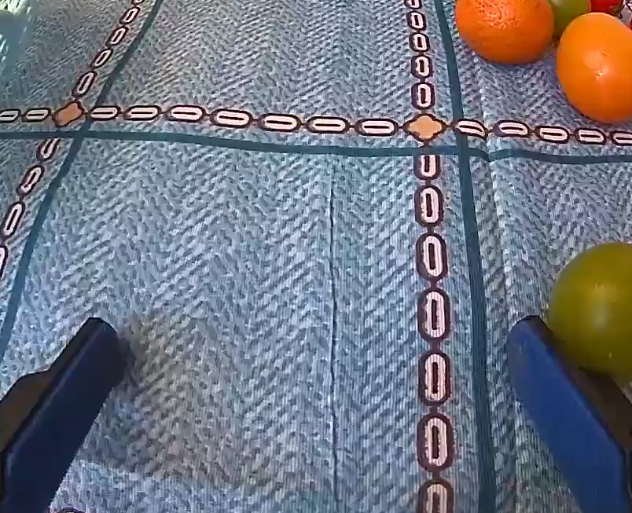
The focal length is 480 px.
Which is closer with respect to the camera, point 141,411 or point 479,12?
point 141,411

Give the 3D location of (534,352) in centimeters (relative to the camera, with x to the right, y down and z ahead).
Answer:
(4.7, 2.2, 9.7)

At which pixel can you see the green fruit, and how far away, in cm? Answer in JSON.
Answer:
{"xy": [615, 309], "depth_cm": 8.8}

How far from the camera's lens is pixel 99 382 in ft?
0.326

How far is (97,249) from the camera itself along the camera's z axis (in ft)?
0.418

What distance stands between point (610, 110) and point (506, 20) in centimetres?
4.9

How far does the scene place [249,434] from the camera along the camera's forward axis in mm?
107

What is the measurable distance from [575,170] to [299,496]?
12.7 centimetres

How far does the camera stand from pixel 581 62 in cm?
13.6

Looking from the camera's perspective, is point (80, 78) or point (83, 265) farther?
point (80, 78)

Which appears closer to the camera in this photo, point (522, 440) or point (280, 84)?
point (522, 440)

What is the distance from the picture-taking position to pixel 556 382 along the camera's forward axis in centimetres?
8.8

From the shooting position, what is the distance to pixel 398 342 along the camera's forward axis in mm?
116

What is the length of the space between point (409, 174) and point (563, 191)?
0.164ft

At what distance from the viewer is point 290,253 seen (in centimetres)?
12.9

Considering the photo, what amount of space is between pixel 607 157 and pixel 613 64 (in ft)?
0.106

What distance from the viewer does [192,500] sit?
9.8cm

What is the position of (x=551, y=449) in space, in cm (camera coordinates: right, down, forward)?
(4.9, 4.2, 8.8)

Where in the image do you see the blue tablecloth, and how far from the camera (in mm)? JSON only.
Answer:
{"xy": [251, 225], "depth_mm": 134}
